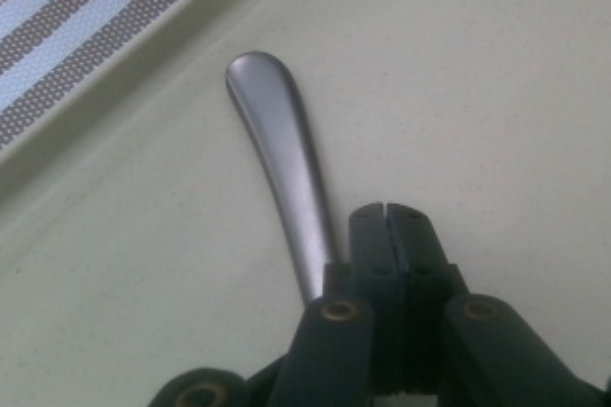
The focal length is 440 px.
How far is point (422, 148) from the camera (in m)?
0.124
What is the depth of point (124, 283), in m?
0.115
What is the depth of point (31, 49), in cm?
14.0
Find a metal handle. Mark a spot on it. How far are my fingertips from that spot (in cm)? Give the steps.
Where the fingertips would meet: pixel (380, 242), depth ≈ 11.4 cm
Metal handle: pixel (283, 158), depth ≈ 12.1 cm
Ahead = object depth − fingertip depth = 12.1 − 11.4 = 0.7 cm
Right of the fingertips ≈ -2.6 cm
Down from the fingertips ≈ -2.3 cm
Distance = √(ahead² + right² + down²) = √(0.7² + (-2.6)² + (-2.3)²) = 3.5 cm
